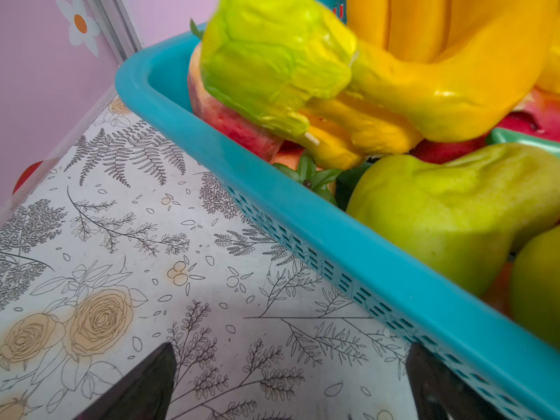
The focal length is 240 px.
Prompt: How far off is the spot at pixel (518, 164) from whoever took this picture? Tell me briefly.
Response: I'd estimate 0.092 m.

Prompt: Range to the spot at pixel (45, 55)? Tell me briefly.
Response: Close to 0.294 m.

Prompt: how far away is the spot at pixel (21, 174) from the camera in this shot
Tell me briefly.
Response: 0.272 m, roughly.

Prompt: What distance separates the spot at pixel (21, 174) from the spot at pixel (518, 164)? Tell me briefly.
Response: I'd say 0.419 m.

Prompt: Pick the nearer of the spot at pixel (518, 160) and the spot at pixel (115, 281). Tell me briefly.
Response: The spot at pixel (518, 160) is closer.

